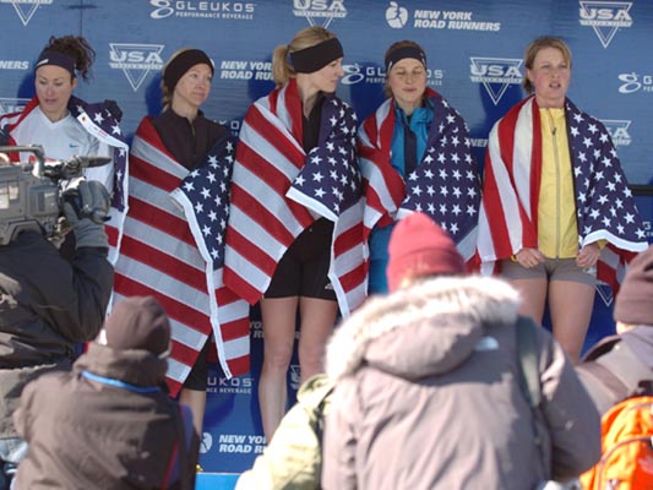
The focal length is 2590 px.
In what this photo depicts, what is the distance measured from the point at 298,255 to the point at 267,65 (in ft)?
4.44

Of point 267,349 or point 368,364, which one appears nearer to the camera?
point 368,364

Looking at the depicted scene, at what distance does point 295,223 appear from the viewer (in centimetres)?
1260

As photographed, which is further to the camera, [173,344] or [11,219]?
[173,344]

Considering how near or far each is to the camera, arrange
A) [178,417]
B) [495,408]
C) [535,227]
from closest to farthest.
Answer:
[495,408] → [178,417] → [535,227]

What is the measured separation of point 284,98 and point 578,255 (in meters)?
1.63

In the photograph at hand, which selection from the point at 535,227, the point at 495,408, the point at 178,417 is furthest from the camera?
the point at 535,227

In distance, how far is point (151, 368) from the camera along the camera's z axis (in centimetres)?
667

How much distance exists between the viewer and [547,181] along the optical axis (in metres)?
12.7

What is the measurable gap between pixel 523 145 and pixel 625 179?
55cm

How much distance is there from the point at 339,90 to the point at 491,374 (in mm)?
7922

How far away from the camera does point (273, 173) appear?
12.6 m

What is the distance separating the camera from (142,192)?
42.0ft

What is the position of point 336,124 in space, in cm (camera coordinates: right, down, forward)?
(5, -58, 1254)

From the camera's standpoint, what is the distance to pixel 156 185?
41.8 feet

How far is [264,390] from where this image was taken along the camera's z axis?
41.4ft

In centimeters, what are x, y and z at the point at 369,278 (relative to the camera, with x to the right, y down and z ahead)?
(21, 17, 1278)

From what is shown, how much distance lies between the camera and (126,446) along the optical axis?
259 inches

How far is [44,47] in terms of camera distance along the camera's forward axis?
1332cm

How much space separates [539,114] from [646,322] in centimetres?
613

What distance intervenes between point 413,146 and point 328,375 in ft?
22.1

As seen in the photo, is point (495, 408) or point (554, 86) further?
point (554, 86)

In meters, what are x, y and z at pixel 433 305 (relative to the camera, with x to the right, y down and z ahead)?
(0.24, 0.14, 5.79)
